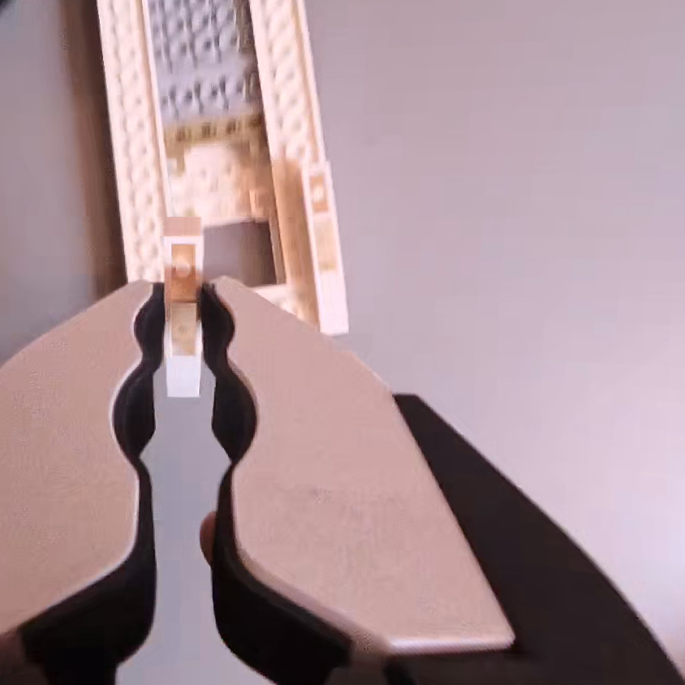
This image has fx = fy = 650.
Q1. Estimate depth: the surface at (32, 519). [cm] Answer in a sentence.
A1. Looking through the camera, the surface at (32, 519) is about 6.9 cm away.

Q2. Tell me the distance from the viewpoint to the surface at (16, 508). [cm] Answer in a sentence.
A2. Measured from the camera, the surface at (16, 508) is 7.0 cm away.

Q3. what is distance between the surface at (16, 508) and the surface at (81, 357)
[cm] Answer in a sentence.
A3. Measured point to point, the surface at (16, 508) and the surface at (81, 357) are 3.1 cm apart.

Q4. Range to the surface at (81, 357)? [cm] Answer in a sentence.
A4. The image puts the surface at (81, 357) at a depth of 9.5 cm.

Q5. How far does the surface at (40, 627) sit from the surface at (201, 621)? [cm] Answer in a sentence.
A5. The 3D distance between the surface at (201, 621) and the surface at (40, 627) comes to 15.5 cm.

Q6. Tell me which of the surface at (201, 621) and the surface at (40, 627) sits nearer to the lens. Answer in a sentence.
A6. Comparing how far the surface at (201, 621) and the surface at (40, 627) are from the camera, the nearer is the surface at (40, 627).

